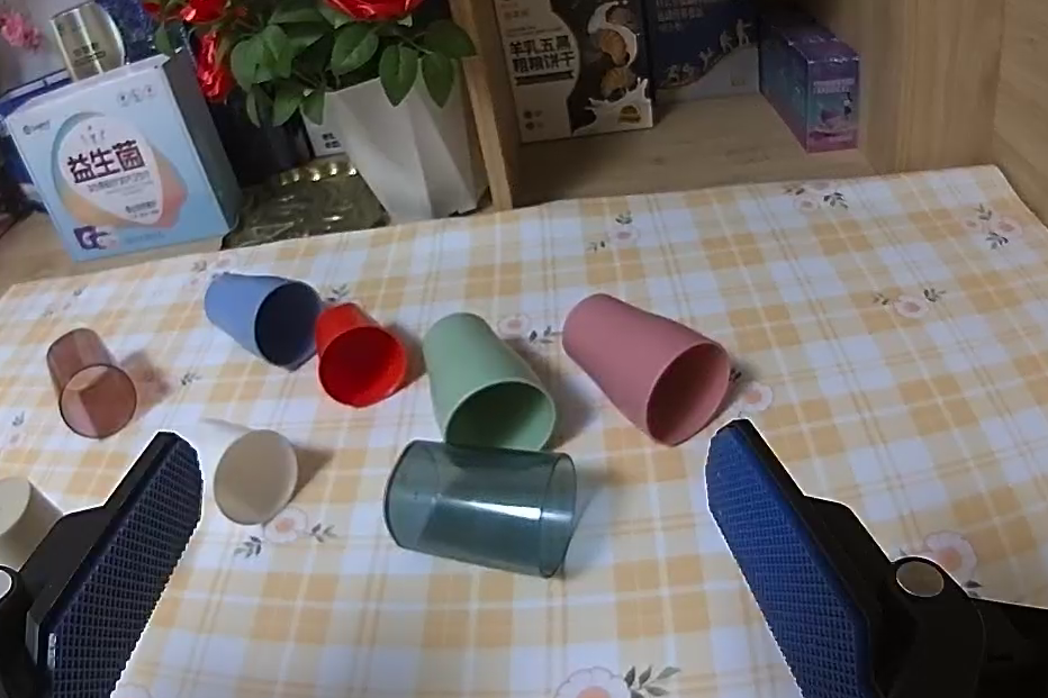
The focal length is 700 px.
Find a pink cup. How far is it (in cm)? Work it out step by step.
Position in the image: (644, 369)
Endpoints: (609, 398), (683, 324)
Size in the image = √((683 - 609)² + (398 - 324)²) = 105 px
Real size ≈ 6.4 cm
Distance from the camera = focal length · real size / size in the image = 700 · 6.4 / 105 = 42.7 cm
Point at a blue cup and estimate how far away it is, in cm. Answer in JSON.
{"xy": [263, 317], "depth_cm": 54.9}
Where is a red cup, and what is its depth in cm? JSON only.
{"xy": [358, 356], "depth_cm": 51.2}
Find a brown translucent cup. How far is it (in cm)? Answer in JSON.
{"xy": [90, 383], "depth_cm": 50.9}
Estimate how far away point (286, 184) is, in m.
0.926
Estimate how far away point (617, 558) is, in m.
0.357
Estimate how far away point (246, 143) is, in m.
0.916
